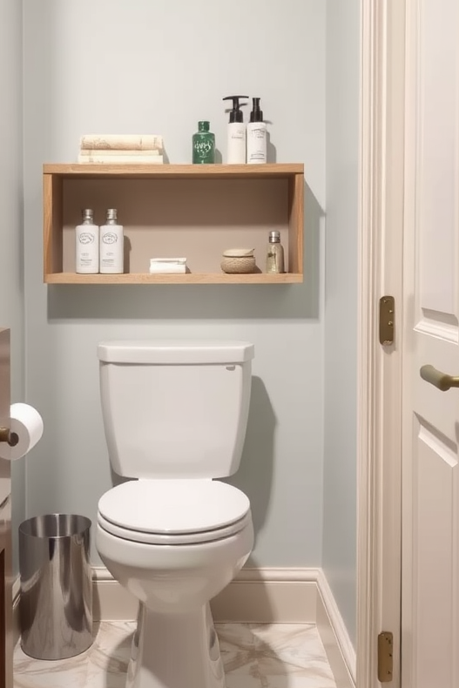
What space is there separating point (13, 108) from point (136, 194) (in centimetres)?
41

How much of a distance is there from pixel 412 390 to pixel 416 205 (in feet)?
1.16

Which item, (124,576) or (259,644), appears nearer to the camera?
(124,576)

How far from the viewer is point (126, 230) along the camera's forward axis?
2.25 meters

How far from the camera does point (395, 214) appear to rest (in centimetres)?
157

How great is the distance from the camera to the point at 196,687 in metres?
1.76

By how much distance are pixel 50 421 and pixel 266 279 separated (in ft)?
2.48

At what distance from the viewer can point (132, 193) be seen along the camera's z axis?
2.23 meters

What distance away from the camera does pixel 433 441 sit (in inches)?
56.2

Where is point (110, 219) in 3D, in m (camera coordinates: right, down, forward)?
(-0.33, -0.35, 2.14)

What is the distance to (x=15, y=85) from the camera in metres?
2.09

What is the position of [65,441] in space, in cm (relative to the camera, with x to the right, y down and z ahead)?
(-48, 28, 230)

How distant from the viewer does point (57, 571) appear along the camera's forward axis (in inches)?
81.3

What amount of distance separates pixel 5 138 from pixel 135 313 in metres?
0.61

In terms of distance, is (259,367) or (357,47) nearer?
(357,47)

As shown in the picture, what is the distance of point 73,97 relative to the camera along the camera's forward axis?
220cm

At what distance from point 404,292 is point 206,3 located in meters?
1.15

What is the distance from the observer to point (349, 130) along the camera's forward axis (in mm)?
1809

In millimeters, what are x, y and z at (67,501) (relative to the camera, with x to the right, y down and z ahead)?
(-478, 459, 2319)

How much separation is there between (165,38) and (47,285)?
0.79 meters

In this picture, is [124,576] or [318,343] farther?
[318,343]
